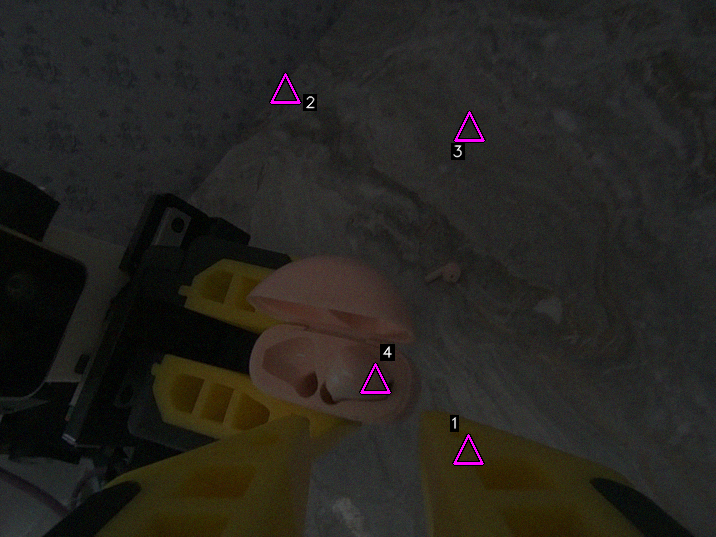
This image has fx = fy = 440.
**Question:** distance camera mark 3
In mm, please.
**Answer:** 439 millimeters

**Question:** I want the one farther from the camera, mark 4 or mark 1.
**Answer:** mark 4

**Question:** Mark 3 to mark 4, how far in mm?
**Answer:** 387 millimeters

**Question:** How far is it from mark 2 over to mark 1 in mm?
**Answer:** 673 millimeters

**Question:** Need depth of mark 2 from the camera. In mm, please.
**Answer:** 660 millimeters

